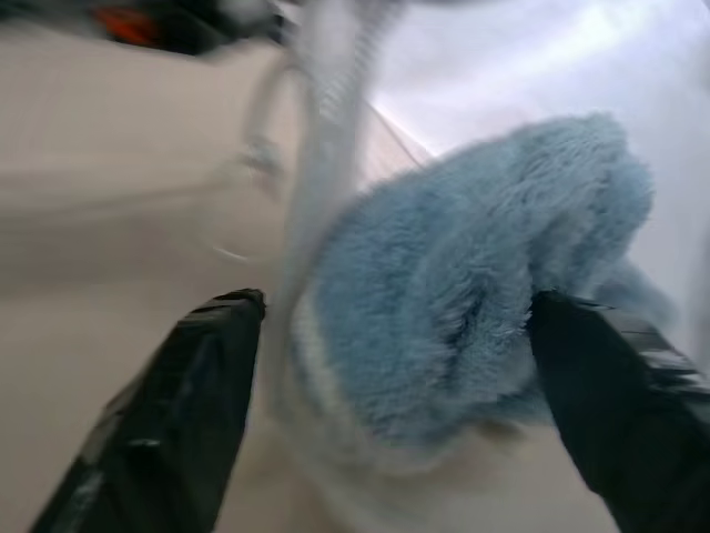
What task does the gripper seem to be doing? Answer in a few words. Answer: Handling a fluffy cloth
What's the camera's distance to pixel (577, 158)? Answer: Approx. 8.8 cm.
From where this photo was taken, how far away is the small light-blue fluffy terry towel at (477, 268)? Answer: Approx. 8.1 cm.
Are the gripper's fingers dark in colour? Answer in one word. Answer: Yes
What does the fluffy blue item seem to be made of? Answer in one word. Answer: Fabric
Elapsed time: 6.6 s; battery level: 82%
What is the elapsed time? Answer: The elapsed time is 6.6 s.
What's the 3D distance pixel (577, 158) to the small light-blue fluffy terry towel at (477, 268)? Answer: Approx. 3.3 cm.
